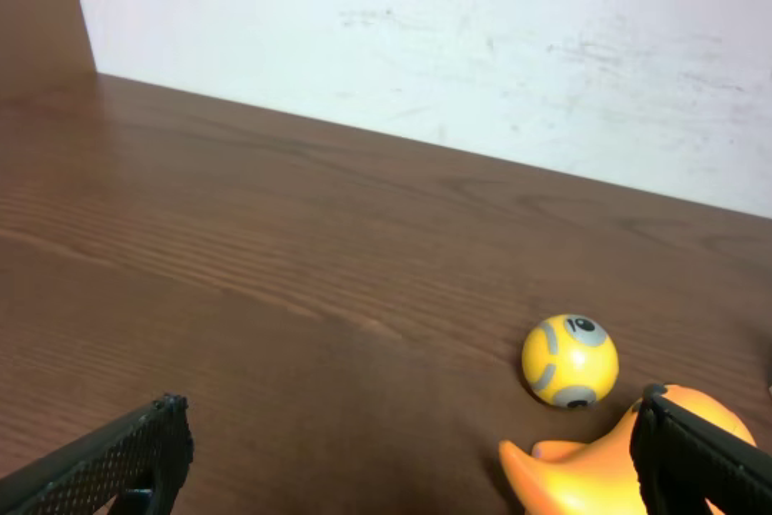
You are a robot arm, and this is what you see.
Question: If the gripper moved right, as seen from its wrist camera, would that carry it toward the yellow ball?
Answer: Yes.

Question: If the camera pans left, will the yellow ball drift toward the middle of the frame?
Answer: No.

